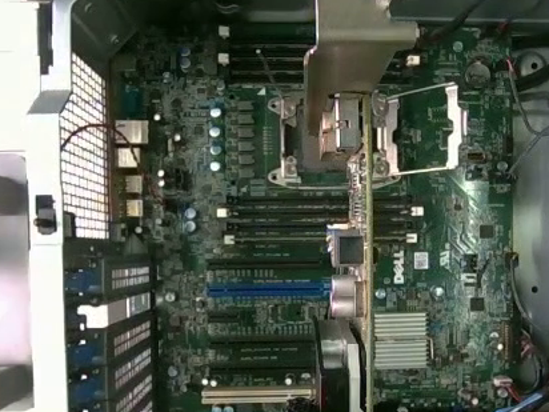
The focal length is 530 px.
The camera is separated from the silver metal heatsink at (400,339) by 41.5 cm.
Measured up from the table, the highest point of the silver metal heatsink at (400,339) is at 2.1 cm.
